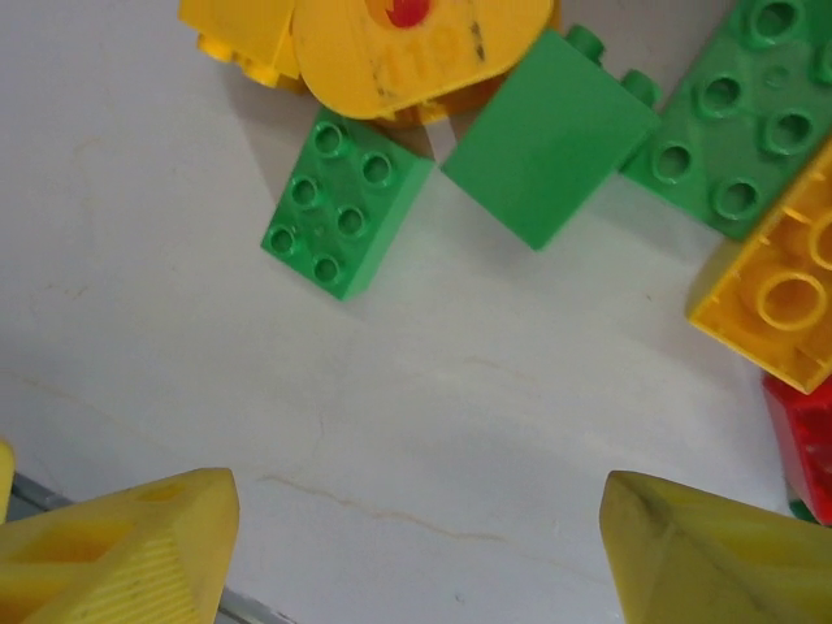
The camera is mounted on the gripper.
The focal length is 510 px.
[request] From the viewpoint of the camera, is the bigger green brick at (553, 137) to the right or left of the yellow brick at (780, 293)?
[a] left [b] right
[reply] a
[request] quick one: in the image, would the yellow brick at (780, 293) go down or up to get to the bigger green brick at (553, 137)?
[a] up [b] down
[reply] a
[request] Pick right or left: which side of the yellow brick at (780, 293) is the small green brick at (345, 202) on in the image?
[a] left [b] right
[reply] a
